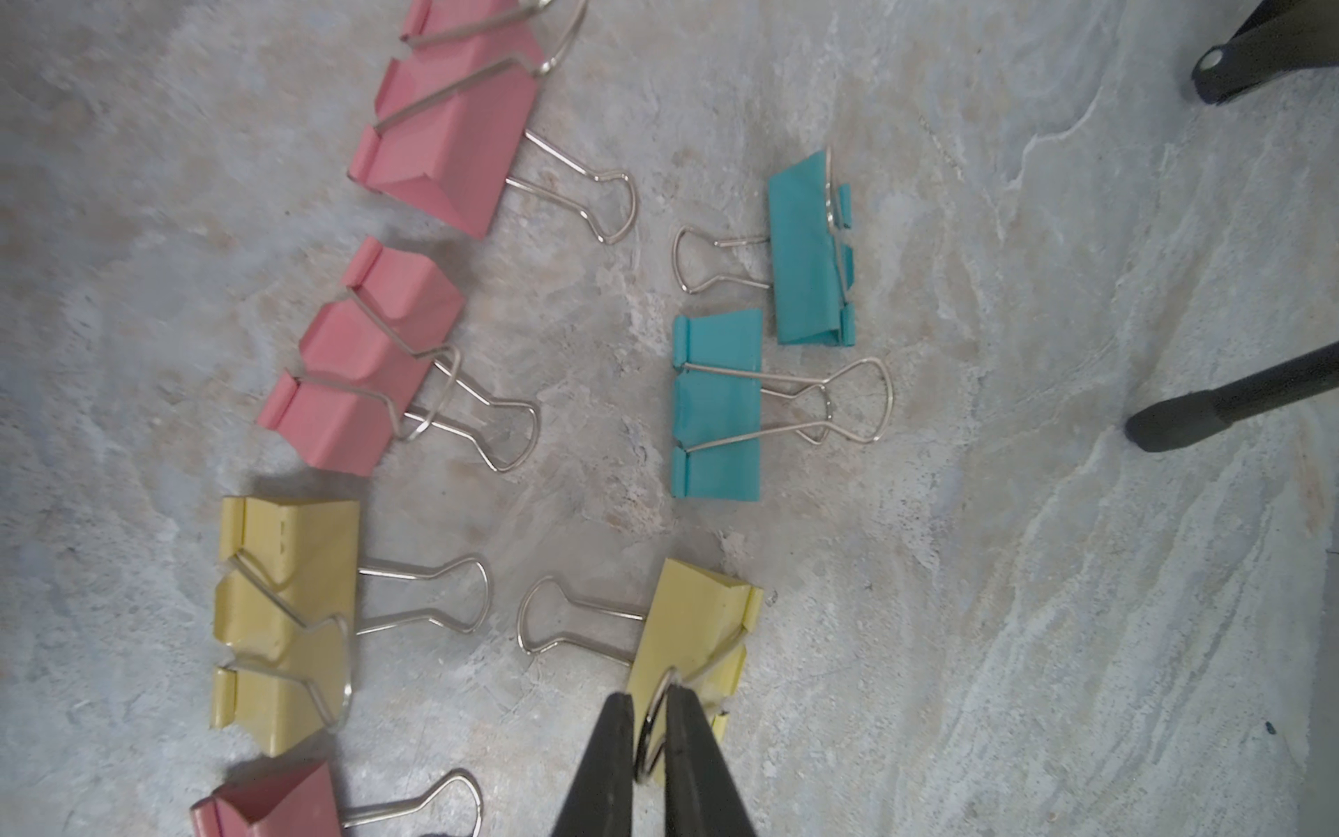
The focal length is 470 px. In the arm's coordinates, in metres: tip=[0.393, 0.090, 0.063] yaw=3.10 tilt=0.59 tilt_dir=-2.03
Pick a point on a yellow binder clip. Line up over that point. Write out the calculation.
Yellow binder clip: pixel (699, 620)
Spot straight below the gripper: (610, 636)
Gap right in the picture ≈ 0.021 m
Gap up in the picture ≈ 0.009 m
Picture right, in the arm's axes = (cos(yaw), sin(yaw)) = (cos(3.10), sin(3.10)) = (-0.999, 0.042)
Picture up, in the arm's axes = (-sin(yaw), cos(yaw)) = (-0.042, -0.999)
Move = gap right · picture right + gap up · picture up = 0.021 · (-0.999, 0.042) + 0.009 · (-0.042, -0.999) = (-0.021, -0.008) m
Goal = tip + move = (0.393, 0.090) + (-0.021, -0.008) = (0.372, 0.082) m
Length of the move = √((-0.021)² + (-0.008)²) = 0.022 m
Already lined up (within 0.02 m)? 0.022 ≥ 0.02, so no
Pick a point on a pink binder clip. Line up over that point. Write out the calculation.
Pink binder clip: pixel (434, 155)
Spot straight below the gripper: (610, 636)
Gap right in the picture ≈ -0.048 m
Gap up in the picture ≈ 0.112 m
Picture right, in the arm's axes = (cos(yaw), sin(yaw)) = (cos(3.10), sin(3.10)) = (-0.999, 0.042)
Picture up, in the arm's axes = (-sin(yaw), cos(yaw)) = (-0.042, -0.999)
Move = gap right · picture right + gap up · picture up = -0.048 · (-0.999, 0.042) + 0.112 · (-0.042, -0.999) = (0.043, -0.114) m
Goal = tip + move = (0.393, 0.090) + (0.043, -0.114) = (0.436, -0.024) m
Length of the move = √(0.043² + (-0.114)²) = 0.122 m
Already lined up (within 0.02 m)? 0.122 ≥ 0.02, so no
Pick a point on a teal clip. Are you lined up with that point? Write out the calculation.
Teal clip: pixel (718, 344)
Spot straight below the gripper: (610, 636)
Gap right in the picture ≈ 0.028 m
Gap up in the picture ≈ 0.081 m
Picture right, in the arm's axes = (cos(yaw), sin(yaw)) = (cos(3.10), sin(3.10)) = (-0.999, 0.042)
Picture up, in the arm's axes = (-sin(yaw), cos(yaw)) = (-0.042, -0.999)
Move = gap right · picture right + gap up · picture up = 0.028 · (-0.999, 0.042) + 0.081 · (-0.042, -0.999) = (-0.031, -0.080) m
Goal = tip + move = (0.393, 0.090) + (-0.031, -0.080) = (0.362, 0.010) m
Length of the move = √((-0.031)² + (-0.080)²) = 0.086 m
Lined up (within 0.02 m)? 0.086 ≥ 0.02, so no
